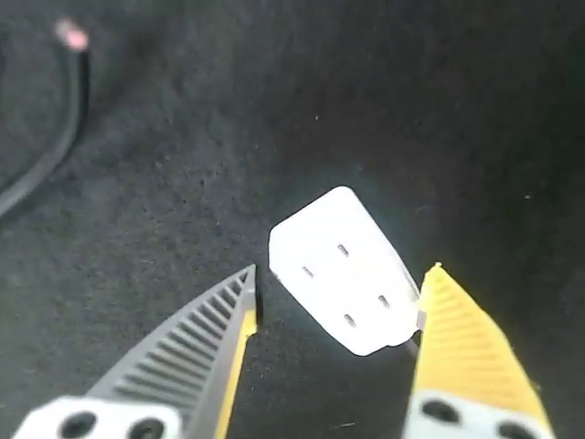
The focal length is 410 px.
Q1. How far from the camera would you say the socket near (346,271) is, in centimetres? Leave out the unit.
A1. 11.5

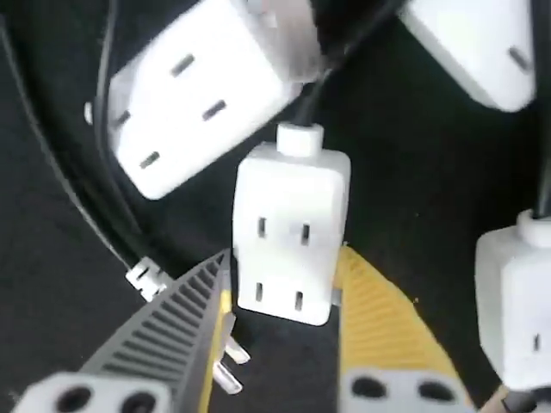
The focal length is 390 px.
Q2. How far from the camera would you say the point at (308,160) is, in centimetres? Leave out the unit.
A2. 10.2

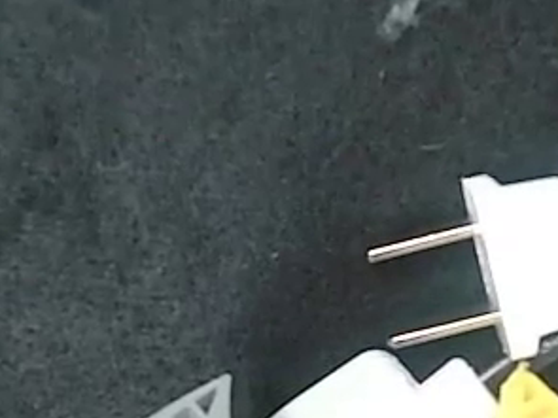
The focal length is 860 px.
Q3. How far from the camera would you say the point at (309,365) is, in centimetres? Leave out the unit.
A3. 12.9

